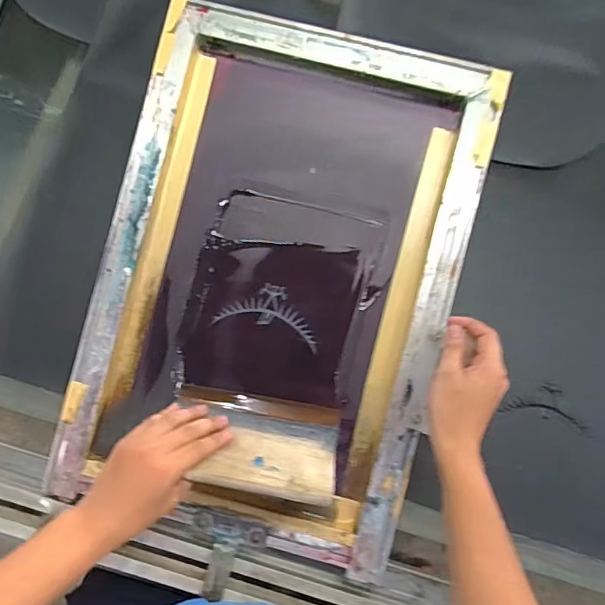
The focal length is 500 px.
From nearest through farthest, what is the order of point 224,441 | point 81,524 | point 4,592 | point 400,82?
point 4,592 → point 81,524 → point 224,441 → point 400,82

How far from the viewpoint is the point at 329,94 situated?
0.603m

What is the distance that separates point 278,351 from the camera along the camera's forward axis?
0.593 metres

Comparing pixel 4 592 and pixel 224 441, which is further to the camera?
pixel 224 441

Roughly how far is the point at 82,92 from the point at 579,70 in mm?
705

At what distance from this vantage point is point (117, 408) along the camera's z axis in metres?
0.572

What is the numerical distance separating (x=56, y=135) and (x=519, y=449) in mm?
747

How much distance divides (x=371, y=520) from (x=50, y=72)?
761mm

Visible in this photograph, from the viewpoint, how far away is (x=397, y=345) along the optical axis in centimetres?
57.9

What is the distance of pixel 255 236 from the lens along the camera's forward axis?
60.1cm

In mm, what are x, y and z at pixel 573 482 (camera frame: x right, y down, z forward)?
(343, 230, 643)

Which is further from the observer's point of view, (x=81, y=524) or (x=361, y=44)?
(x=361, y=44)

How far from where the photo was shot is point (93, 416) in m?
0.549

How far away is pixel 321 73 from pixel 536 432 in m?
0.520

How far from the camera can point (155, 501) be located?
44.2cm

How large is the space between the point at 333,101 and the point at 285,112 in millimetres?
56

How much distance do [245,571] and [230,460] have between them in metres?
0.146

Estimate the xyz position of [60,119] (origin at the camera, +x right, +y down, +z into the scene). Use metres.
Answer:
(-0.330, -0.248, 0.678)

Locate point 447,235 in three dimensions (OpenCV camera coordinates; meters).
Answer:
(0.161, -0.073, 0.576)

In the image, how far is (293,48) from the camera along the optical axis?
59.1 centimetres

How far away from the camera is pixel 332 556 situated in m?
0.541

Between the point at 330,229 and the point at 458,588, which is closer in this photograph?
the point at 458,588

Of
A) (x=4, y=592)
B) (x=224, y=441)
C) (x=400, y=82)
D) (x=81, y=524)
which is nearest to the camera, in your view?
(x=4, y=592)
